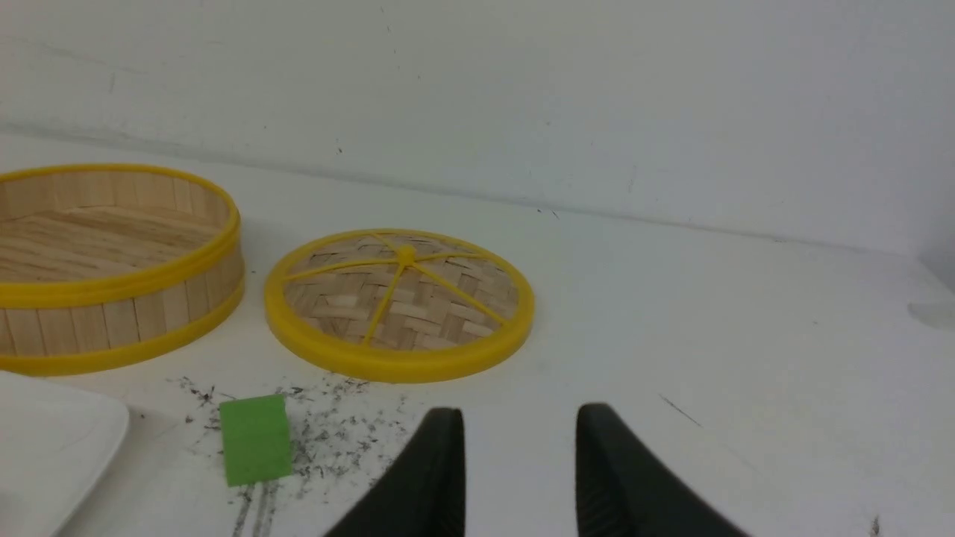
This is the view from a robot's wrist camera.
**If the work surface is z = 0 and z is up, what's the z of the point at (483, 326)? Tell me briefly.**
Its height is 0.8 inches.

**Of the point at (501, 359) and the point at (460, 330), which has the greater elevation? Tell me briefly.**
The point at (460, 330) is higher.

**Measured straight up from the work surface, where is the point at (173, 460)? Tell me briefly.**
Its height is 0.0 inches.

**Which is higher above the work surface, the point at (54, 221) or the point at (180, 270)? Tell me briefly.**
The point at (180, 270) is higher.

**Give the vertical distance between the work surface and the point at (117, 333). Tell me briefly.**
It's 1.0 inches up.

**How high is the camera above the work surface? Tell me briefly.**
The camera is at 11.8 inches.

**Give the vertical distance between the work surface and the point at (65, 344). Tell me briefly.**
Its height is 1.0 inches.

